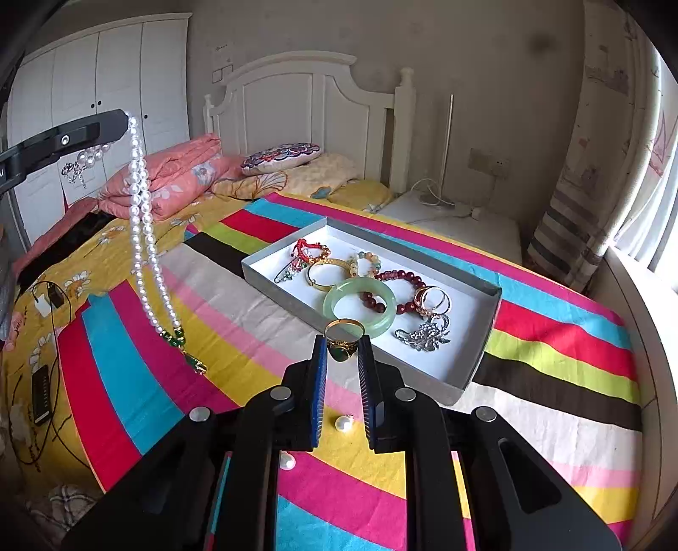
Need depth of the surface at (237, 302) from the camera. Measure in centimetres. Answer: 31.0 cm.
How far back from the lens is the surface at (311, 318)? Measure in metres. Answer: 0.271 m, roughly.
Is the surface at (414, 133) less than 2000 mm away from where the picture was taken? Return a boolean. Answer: True
